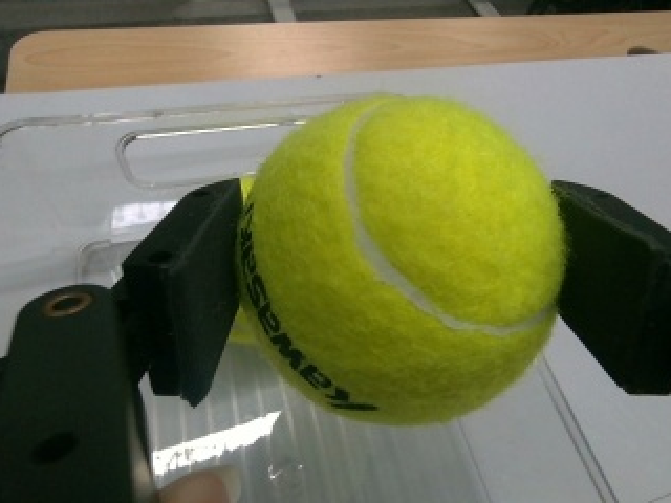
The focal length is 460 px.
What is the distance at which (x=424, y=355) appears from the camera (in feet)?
0.256

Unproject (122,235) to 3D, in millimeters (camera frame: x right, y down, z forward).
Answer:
(-106, -8, 235)

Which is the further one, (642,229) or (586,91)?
(586,91)

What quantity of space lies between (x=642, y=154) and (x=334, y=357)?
13.14 inches

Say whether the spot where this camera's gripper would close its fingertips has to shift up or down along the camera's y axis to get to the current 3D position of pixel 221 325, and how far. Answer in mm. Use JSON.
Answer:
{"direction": "down", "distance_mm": 20}

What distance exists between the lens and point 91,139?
0.183 meters

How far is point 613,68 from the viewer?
1.234ft

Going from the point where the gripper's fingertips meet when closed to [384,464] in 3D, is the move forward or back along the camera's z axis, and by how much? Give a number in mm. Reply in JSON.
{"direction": "forward", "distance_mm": 78}

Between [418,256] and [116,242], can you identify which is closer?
[418,256]

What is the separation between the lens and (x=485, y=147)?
85 millimetres

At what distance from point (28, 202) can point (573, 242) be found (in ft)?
0.821

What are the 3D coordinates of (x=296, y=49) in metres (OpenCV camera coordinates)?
(-0.031, -0.167, 0.377)

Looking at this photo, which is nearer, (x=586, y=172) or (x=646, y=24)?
(x=586, y=172)

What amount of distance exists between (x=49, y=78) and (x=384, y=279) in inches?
13.86

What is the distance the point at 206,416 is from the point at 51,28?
1.658m

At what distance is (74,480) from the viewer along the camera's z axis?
48mm

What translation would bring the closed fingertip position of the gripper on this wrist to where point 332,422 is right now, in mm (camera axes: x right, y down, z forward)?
(-13, 77, 86)

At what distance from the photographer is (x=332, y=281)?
78 millimetres

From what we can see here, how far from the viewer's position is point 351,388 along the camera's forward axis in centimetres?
8.5

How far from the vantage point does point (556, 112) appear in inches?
13.02

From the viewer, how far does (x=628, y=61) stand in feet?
1.263

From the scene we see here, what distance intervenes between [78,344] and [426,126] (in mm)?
68

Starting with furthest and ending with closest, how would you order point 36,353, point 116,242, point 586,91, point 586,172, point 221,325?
point 586,91, point 586,172, point 116,242, point 221,325, point 36,353

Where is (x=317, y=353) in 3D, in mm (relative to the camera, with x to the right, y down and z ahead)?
(-3, 19, 84)

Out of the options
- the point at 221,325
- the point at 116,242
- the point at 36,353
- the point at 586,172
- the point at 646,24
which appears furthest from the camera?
the point at 646,24

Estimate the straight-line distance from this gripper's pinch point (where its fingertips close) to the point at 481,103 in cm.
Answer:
26.2
